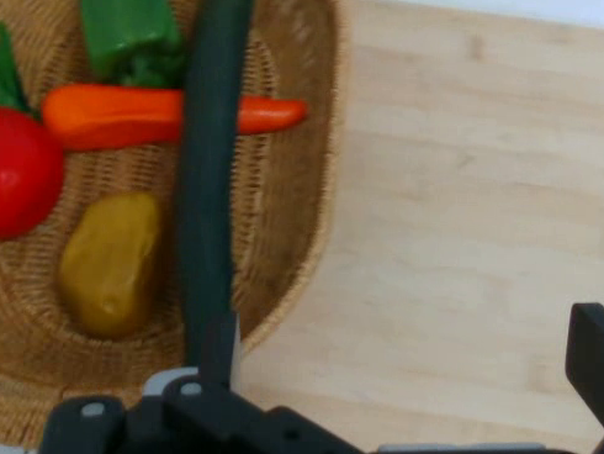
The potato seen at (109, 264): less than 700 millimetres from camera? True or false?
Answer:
True.
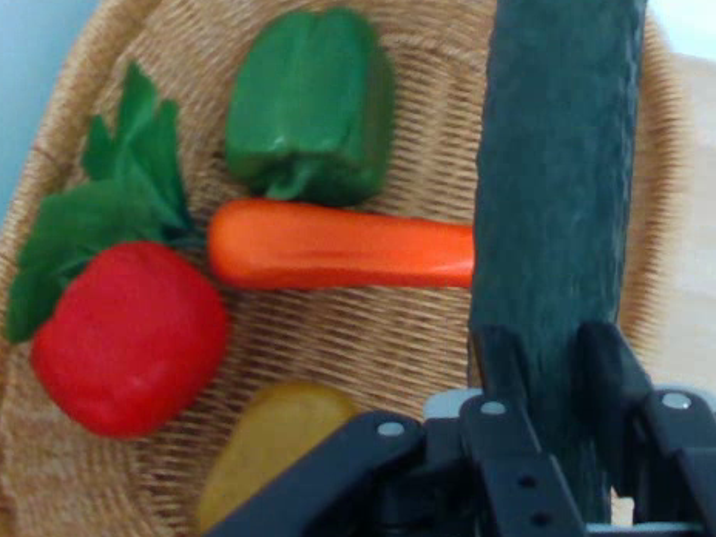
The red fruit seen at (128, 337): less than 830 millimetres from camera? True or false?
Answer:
True.
